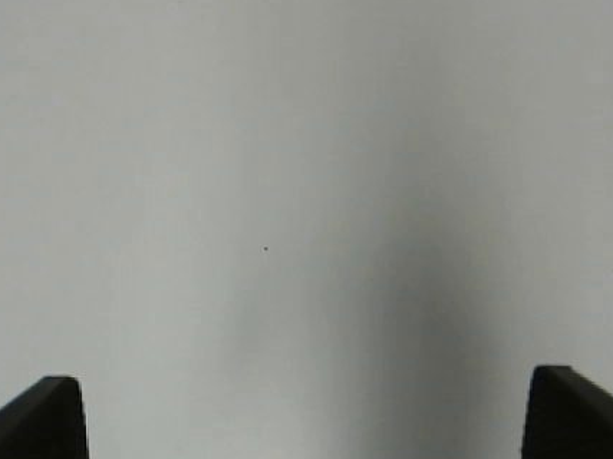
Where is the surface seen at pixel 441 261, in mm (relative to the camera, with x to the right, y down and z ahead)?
(66, 16, 348)

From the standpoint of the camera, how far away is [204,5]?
1.153 feet

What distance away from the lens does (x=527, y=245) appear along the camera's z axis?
0.349 meters

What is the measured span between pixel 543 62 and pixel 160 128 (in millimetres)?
192

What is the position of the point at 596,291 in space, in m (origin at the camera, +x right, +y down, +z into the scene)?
(0.142, 0.031, 0.349)

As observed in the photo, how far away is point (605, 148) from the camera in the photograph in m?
0.353

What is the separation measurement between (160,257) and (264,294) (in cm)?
5.4

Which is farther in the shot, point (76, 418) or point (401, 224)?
point (401, 224)

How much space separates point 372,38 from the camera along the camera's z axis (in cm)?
35.3

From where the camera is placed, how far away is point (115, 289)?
342 mm

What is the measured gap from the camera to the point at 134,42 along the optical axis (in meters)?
0.349

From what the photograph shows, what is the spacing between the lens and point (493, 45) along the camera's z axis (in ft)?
1.164

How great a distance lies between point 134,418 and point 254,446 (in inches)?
2.33

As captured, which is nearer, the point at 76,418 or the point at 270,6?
the point at 76,418

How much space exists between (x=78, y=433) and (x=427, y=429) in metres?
0.254

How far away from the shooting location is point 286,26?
13.86 inches

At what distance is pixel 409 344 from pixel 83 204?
17.2 centimetres

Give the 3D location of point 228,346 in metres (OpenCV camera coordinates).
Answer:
(-0.038, 0.057, 0.342)

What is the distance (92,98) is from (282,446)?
0.631 ft

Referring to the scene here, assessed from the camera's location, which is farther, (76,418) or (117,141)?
(117,141)

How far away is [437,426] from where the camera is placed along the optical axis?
1.124ft
